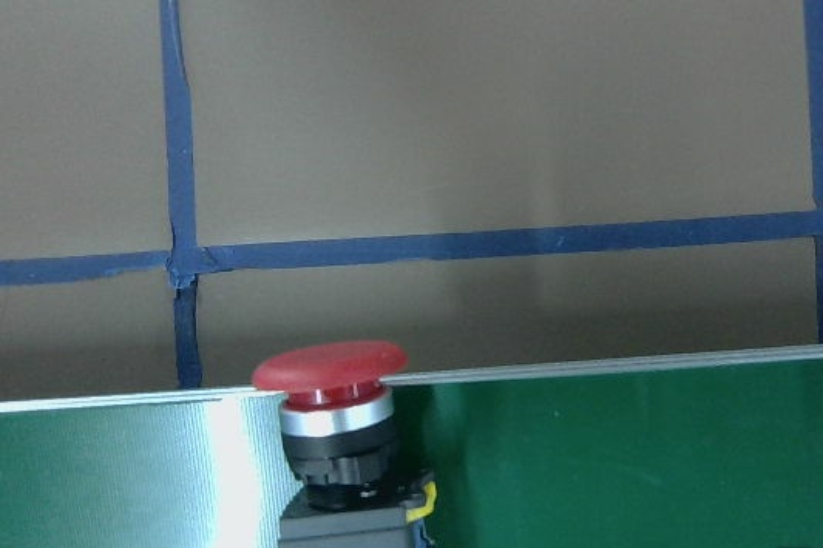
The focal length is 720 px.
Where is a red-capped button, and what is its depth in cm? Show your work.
Pixel: (337, 374)
Endpoints: (254, 382), (400, 369)
Span in the image = sqrt((400 - 254)**2 + (382 - 369)**2) = 147 px
Real span ~ 4.1 cm
Depth = focal length * real span / span in the image = 720 * 4.1 / 147 = 20.1 cm
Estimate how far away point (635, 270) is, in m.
0.272
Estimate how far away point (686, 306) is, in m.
0.272
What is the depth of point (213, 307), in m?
0.276
